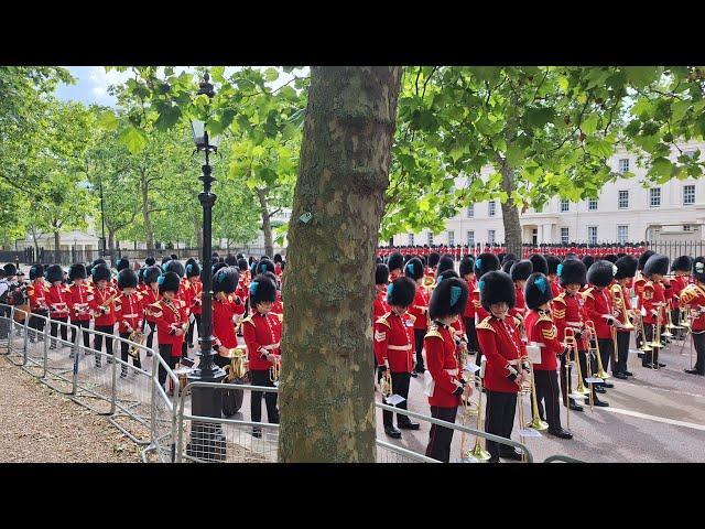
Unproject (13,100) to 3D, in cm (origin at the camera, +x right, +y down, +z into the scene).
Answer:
(-709, -342, 1234)

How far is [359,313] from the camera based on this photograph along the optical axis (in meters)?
2.30

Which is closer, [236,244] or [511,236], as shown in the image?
[511,236]

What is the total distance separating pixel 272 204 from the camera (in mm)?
34094

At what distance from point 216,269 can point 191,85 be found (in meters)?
10.2

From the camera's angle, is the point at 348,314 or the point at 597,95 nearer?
the point at 348,314

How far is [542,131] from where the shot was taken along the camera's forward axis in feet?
20.2

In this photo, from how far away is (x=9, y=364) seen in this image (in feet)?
36.1

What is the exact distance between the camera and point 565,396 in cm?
793

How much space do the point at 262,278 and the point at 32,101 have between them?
9.74 meters

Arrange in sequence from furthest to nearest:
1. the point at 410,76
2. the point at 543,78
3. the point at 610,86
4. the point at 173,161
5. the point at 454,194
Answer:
the point at 173,161 > the point at 454,194 > the point at 410,76 > the point at 543,78 > the point at 610,86

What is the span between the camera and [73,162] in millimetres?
17078

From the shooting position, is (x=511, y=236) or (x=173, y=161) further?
(x=173, y=161)

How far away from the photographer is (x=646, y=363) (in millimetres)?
11164

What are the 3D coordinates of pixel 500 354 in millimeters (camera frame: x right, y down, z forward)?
(1557, 944, 6199)

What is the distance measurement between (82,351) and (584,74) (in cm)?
738

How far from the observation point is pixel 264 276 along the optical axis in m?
8.09

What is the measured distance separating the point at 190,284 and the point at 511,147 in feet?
33.2

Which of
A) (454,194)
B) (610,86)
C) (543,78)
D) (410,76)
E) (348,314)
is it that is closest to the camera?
(348,314)

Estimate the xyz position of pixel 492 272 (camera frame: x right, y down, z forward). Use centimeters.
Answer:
(168, 10, 704)

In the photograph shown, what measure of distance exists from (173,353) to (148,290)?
9.07 ft

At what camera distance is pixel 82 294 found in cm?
1302

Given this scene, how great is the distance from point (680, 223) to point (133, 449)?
49.5 meters
